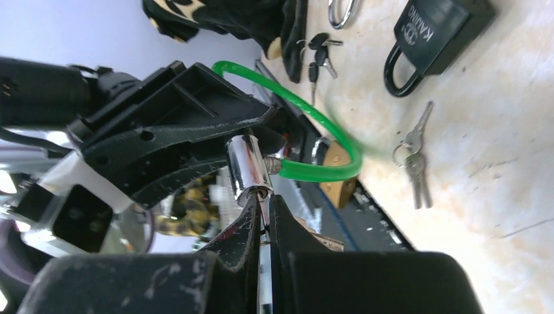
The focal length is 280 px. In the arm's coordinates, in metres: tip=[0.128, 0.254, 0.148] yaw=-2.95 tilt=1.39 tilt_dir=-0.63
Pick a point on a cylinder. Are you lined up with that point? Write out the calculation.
Cylinder: at (251, 181)
Where the gripper would land, going straight down: (470, 187)
Gap right in the picture ≈ 0.002 m
Gap up in the picture ≈ 0.009 m
Picture right, in the arm's axes = (cos(yaw), sin(yaw)) = (cos(-2.95), sin(-2.95)) = (-0.982, -0.190)
Picture up, in the arm's axes = (-sin(yaw), cos(yaw)) = (0.190, -0.982)
Move = gap right × picture right + gap up × picture up = 0.002 × (-0.982, -0.190) + 0.009 × (0.190, -0.982) = (0.000, -0.009) m
New position = tip + move = (0.128, 0.254) + (0.000, -0.009) = (0.128, 0.245) m
Length of the move = √(0.000² + (-0.009)²) = 0.009 m
Lined up (within 0.02 m)? 0.009 < 0.02, so yes
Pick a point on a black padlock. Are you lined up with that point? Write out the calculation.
Black padlock: at (439, 24)
Where the gripper would land, going straight down: (470, 187)
Gap right in the picture ≈ -0.001 m
Gap up in the picture ≈ 0.102 m
Picture right, in the arm's axes = (cos(yaw), sin(yaw)) = (cos(-2.95), sin(-2.95)) = (-0.982, -0.190)
Picture up, in the arm's axes = (-sin(yaw), cos(yaw)) = (0.190, -0.982)
Move = gap right × picture right + gap up × picture up = -0.001 × (-0.982, -0.190) + 0.102 × (0.190, -0.982) = (0.020, -0.100) m
New position = tip + move = (0.128, 0.254) + (0.020, -0.100) = (0.148, 0.154) m
Length of the move = √(0.020² + (-0.100)²) = 0.102 m
Lined up (within 0.02 m)? 0.102 ≥ 0.02, so no
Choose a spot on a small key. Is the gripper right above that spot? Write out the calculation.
Small key: at (322, 52)
Where the gripper would land, going straight down: (470, 187)
Gap right in the picture ≈ -0.208 m
Gap up in the picture ≈ 0.145 m
Picture right, in the arm's axes = (cos(yaw), sin(yaw)) = (cos(-2.95), sin(-2.95)) = (-0.982, -0.190)
Picture up, in the arm's axes = (-sin(yaw), cos(yaw)) = (0.190, -0.982)
Move = gap right × picture right + gap up × picture up = -0.208 × (-0.982, -0.190) + 0.145 × (0.190, -0.982) = (0.232, -0.103) m
New position = tip + move = (0.128, 0.254) + (0.232, -0.103) = (0.360, 0.151) m
Length of the move = √(0.232² + (-0.103)²) = 0.254 m
Lined up (within 0.02 m)? 0.254 ≥ 0.02, so no
